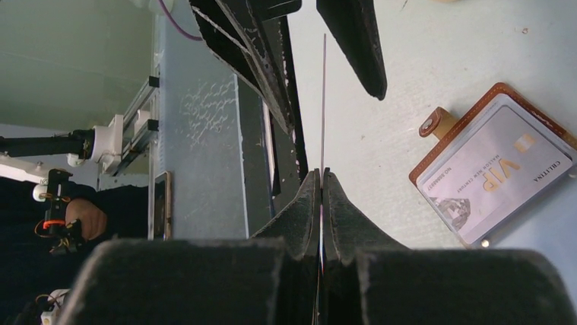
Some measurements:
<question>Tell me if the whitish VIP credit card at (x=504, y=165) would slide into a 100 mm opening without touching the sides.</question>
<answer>Yes</answer>
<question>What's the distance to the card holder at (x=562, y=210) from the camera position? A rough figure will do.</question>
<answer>202 mm.</answer>
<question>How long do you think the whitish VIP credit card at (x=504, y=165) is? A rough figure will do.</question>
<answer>Approximately 85 mm.</answer>
